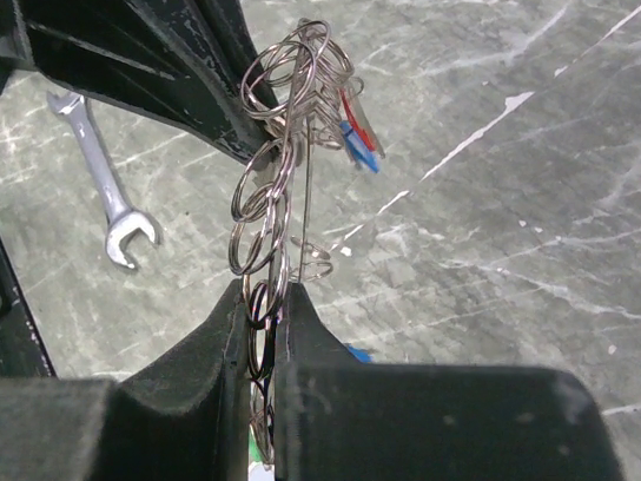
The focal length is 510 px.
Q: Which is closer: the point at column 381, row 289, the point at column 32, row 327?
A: The point at column 381, row 289
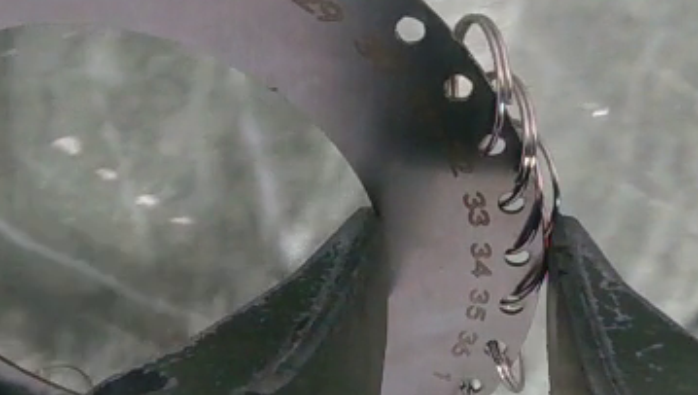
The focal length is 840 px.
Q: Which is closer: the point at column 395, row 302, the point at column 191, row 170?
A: The point at column 395, row 302
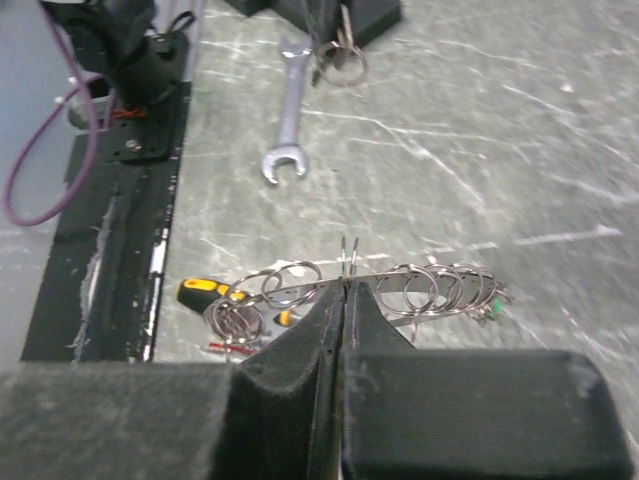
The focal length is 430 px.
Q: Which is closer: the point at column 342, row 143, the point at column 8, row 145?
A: The point at column 342, row 143
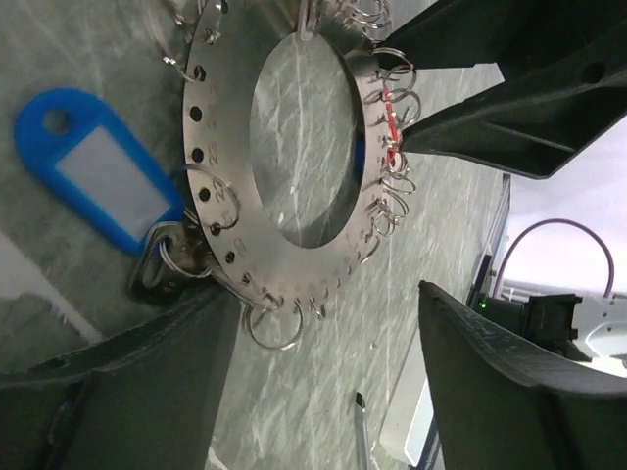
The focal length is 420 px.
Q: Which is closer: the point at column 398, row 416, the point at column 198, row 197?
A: The point at column 198, row 197
